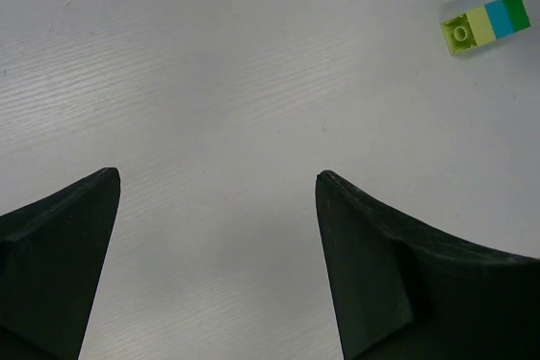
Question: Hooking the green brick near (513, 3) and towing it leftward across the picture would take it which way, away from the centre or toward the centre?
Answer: Toward the centre

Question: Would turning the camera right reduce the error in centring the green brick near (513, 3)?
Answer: Yes

